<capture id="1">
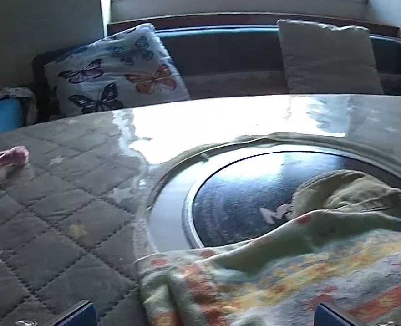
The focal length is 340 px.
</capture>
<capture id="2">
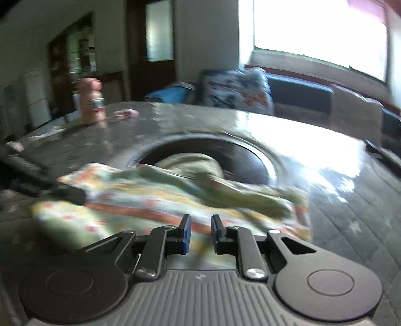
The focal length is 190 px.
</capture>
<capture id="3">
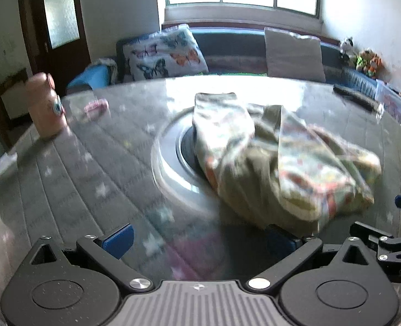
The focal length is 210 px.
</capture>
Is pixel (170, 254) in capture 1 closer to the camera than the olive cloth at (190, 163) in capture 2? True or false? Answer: True
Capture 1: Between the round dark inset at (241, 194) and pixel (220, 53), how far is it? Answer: Approximately 1.623 meters
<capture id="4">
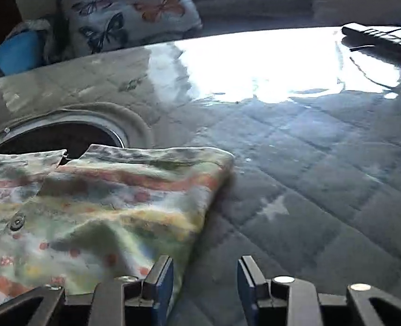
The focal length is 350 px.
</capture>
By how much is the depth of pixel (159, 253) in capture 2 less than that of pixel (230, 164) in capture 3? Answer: 0.134 meters
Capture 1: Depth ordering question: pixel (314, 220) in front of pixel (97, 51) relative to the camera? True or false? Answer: True
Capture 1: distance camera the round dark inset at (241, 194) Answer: Approximately 0.304 meters
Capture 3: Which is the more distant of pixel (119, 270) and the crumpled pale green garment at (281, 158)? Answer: The crumpled pale green garment at (281, 158)
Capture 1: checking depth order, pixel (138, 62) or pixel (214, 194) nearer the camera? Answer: Pixel (214, 194)
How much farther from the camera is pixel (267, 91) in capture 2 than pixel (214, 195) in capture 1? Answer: 1.174 meters
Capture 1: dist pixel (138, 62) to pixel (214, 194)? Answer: Approximately 1.409 meters
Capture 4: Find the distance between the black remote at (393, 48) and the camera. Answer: Approximately 0.412 meters
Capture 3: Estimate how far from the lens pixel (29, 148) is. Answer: Approximately 0.373 meters
